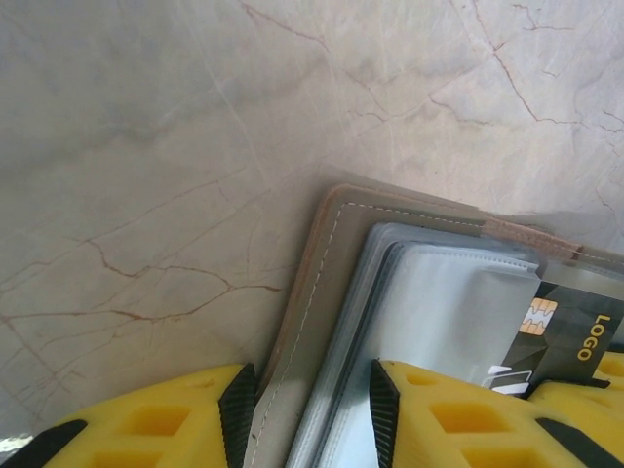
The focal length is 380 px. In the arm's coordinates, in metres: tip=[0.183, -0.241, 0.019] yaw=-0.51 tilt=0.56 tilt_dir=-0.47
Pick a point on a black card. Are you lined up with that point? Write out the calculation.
Black card: at (571, 326)
Spot straight below the gripper: (309, 380)
Gap right in the image ≈ 0.086 m
Gap up in the image ≈ -0.007 m (measured in the arm's xy plane; from this camera angle, the point appears above the landing spot)
Image right, in the arm's axes = (cos(yaw), sin(yaw)) = (cos(-0.51), sin(-0.51)) = (0.873, -0.488)
Image up, in the arm's axes = (-sin(yaw), cos(yaw)) = (0.488, 0.873)
Move = gap right × image right + gap up × image up = 0.086 × (0.873, -0.488) + (-0.007) × (0.488, 0.873) = (0.072, -0.048) m
New position = tip + move = (0.183, -0.241) + (0.072, -0.048) = (0.255, -0.289) m
Distance to move = √(0.072² + (-0.048)²) = 0.087 m
Lined up (within 0.02 m)? 0.087 ≥ 0.02, so no
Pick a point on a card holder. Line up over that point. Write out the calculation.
Card holder: at (312, 284)
Spot straight below the gripper: (309, 380)
Gap right in the image ≈ 0.003 m
Gap up in the image ≈ 0.025 m
Image right, in the arm's axes = (cos(yaw), sin(yaw)) = (cos(-0.51), sin(-0.51)) = (0.873, -0.488)
Image up, in the arm's axes = (-sin(yaw), cos(yaw)) = (0.488, 0.873)
Move = gap right × image right + gap up × image up = 0.003 × (0.873, -0.488) + 0.025 × (0.488, 0.873) = (0.015, 0.020) m
New position = tip + move = (0.183, -0.241) + (0.015, 0.020) = (0.198, -0.221) m
Distance to move = √(0.015² + 0.020²) = 0.025 m
Lined up before the move (within 0.02 m)? 0.025 ≥ 0.02, so no
